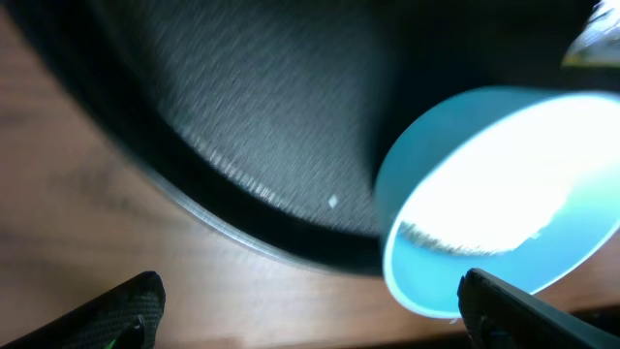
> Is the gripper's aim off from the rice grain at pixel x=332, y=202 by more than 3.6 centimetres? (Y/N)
N
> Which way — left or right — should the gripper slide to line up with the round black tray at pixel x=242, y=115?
left
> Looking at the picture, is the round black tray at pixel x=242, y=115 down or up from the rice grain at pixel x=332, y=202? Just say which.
up
